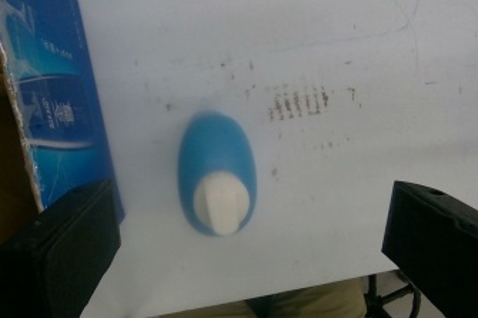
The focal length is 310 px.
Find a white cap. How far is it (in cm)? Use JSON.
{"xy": [220, 193], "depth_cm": 17.5}
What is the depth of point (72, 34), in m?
0.285
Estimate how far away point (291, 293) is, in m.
0.583
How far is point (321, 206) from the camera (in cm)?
38.9
